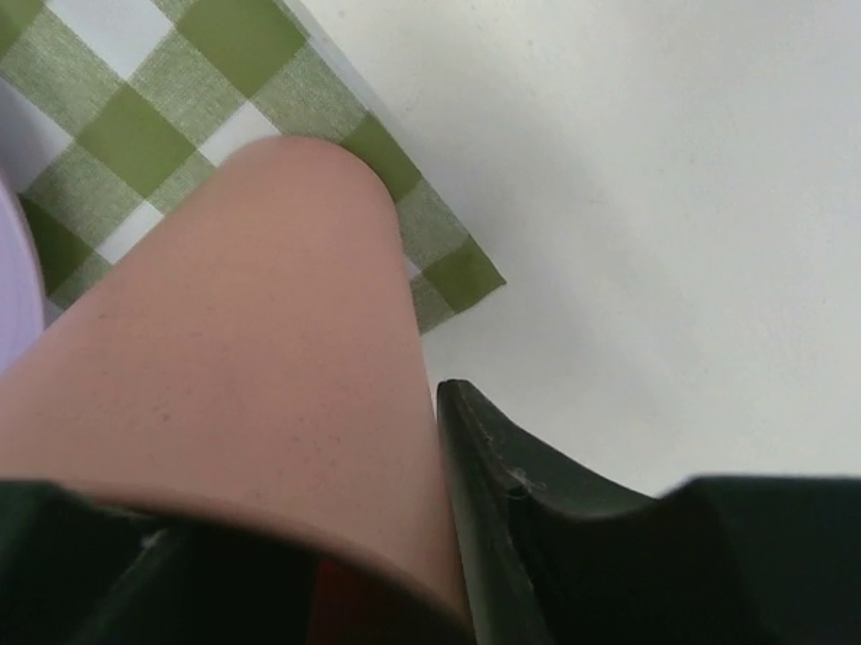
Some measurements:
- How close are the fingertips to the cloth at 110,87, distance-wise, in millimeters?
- Approximately 112 mm.
